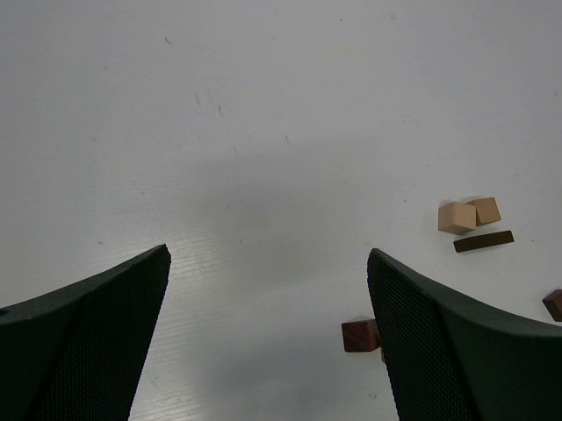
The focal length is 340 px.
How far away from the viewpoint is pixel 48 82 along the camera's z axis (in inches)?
14.89

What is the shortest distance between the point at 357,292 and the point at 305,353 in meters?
0.087

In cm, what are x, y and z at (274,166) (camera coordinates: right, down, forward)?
(-0.6, -5.4, 40.2)

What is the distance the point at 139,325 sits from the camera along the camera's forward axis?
0.392 feet

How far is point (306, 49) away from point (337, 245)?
10.34 inches

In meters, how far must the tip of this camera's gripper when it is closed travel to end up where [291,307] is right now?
0.230

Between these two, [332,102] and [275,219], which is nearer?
[275,219]

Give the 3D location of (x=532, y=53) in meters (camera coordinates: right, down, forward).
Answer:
(0.393, -0.247, 0.529)

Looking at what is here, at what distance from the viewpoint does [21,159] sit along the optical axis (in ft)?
1.155

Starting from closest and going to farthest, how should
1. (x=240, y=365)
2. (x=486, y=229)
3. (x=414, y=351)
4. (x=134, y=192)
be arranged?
(x=414, y=351)
(x=240, y=365)
(x=134, y=192)
(x=486, y=229)

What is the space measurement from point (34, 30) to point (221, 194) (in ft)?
0.947

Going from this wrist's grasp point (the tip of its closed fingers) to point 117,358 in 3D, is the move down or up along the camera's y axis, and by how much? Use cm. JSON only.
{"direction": "down", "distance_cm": 2.7}

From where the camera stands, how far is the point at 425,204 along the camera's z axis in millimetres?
425

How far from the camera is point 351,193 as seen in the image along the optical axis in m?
0.411

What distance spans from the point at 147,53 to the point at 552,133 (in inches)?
22.35

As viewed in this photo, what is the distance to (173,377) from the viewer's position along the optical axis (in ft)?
1.070

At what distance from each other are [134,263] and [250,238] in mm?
257

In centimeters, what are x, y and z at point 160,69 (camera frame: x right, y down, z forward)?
(-14.2, -17.1, 40.7)

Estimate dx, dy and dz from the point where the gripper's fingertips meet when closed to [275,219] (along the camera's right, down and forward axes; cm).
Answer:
(0.1, -1.0, 23.6)

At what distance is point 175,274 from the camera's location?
351 mm

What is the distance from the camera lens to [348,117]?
1.436ft

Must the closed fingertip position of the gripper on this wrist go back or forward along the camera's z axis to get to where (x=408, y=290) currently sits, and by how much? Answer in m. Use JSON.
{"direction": "back", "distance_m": 0.050}

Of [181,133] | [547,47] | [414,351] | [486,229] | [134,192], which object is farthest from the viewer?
[547,47]

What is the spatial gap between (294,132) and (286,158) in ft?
0.121

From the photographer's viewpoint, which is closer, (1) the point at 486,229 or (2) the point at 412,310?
(2) the point at 412,310

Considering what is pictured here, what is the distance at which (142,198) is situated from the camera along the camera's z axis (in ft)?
1.196

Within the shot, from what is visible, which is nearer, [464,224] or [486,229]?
[464,224]
